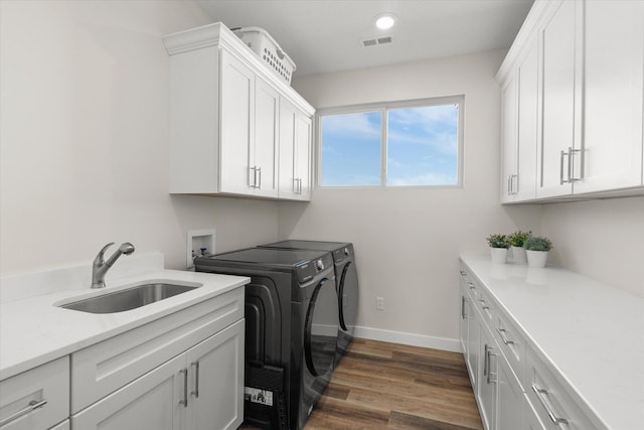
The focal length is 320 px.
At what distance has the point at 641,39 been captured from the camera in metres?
1.00

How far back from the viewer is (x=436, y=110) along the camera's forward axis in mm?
3008

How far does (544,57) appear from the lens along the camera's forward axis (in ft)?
5.66

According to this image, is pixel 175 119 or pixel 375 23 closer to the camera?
pixel 175 119

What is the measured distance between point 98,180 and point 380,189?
2.24 metres

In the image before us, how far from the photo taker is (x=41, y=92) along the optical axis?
52.8 inches

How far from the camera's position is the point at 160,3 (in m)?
1.94

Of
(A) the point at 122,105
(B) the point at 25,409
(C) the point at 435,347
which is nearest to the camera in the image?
(B) the point at 25,409

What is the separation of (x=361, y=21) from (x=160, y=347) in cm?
240

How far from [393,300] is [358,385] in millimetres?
945

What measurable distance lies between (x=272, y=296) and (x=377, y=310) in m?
1.61

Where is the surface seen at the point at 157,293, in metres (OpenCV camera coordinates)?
(-0.87, 0.41, 1.68)

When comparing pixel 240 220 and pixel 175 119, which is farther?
pixel 240 220

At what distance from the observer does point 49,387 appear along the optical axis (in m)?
0.81

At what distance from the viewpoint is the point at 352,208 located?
123 inches

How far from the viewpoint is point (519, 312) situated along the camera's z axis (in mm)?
1146

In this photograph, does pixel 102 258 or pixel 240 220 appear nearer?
pixel 102 258

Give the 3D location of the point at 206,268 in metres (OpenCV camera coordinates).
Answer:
(-0.69, 0.32, 1.90)

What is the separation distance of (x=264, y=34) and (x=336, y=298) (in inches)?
75.6

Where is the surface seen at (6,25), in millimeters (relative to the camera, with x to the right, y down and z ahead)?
(-1213, -727, 1226)

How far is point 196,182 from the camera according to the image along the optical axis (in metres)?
1.90

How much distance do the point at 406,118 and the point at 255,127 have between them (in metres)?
1.61

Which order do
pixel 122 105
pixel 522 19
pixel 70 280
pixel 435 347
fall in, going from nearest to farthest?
pixel 70 280 → pixel 122 105 → pixel 522 19 → pixel 435 347
